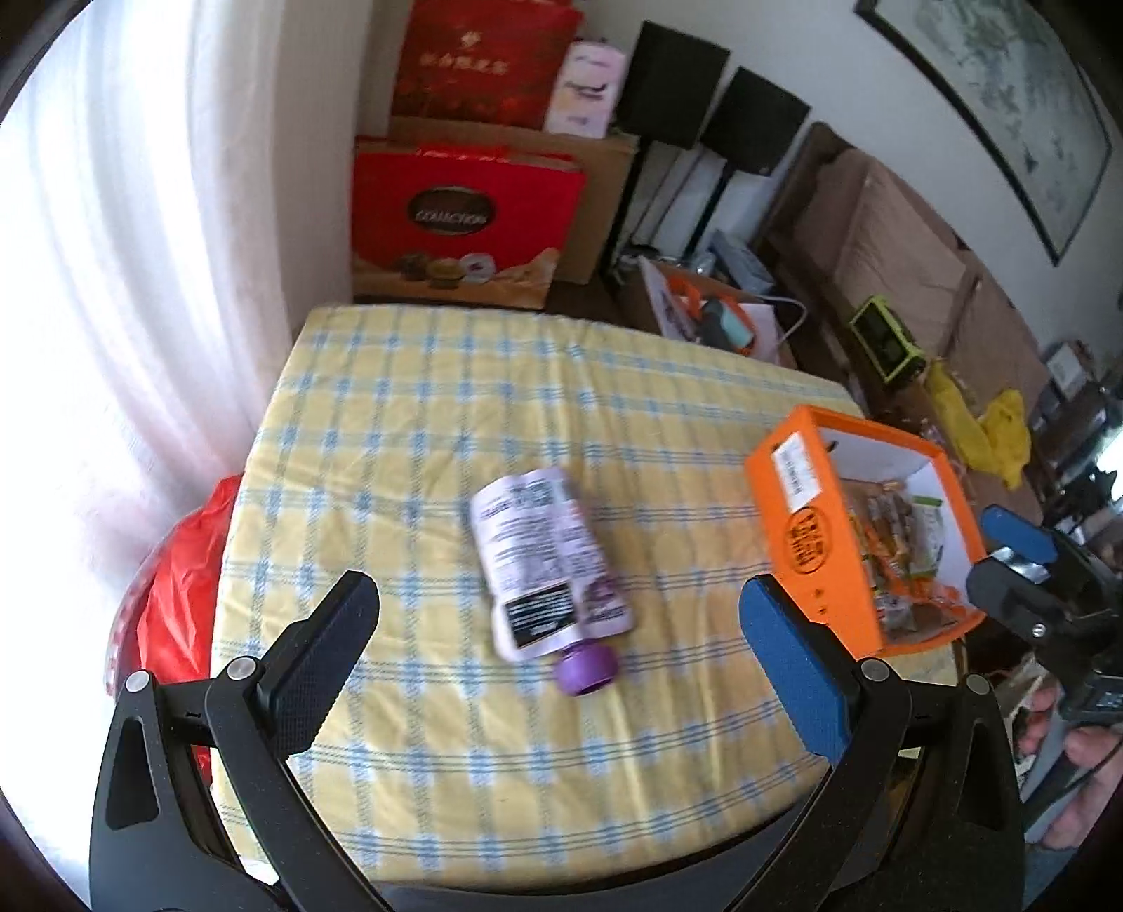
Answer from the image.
<question>Suppose the purple cap located at (588, 671) and the purple-capped pouch traded containers that were each made to measure. Which would end up not fitting, the purple cap located at (588, 671) or the purple-capped pouch?</question>
<answer>the purple-capped pouch</answer>
<question>Which would be less likely to stick out past the edges of a small coaster if placed on it, the purple-capped pouch or the purple cap located at (588, 671)?</question>
<answer>the purple cap</answer>
